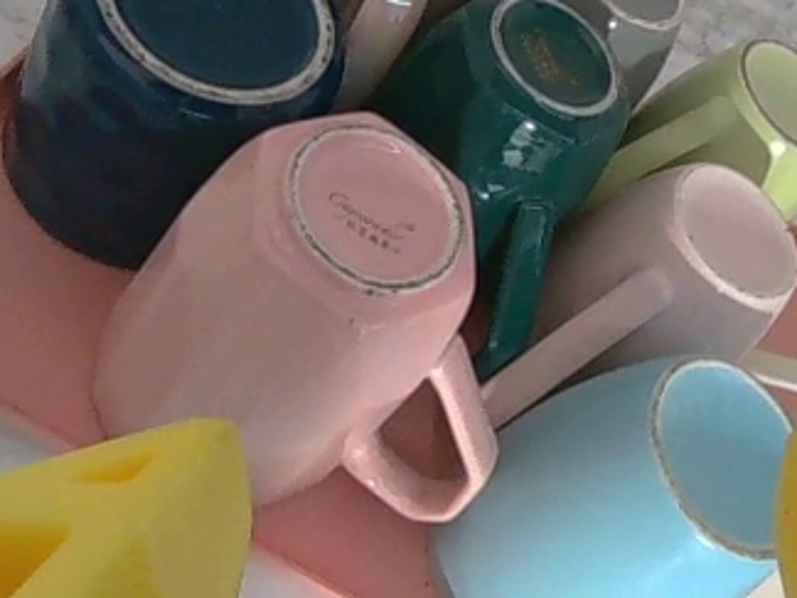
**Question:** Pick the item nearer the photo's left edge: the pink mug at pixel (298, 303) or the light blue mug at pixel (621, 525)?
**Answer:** the pink mug

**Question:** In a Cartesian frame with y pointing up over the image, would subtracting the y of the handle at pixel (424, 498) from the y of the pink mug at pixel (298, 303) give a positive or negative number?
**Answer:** positive

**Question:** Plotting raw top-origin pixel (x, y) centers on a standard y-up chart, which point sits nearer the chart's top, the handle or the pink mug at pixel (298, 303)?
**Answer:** the handle

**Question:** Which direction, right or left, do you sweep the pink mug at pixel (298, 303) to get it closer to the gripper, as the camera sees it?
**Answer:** right

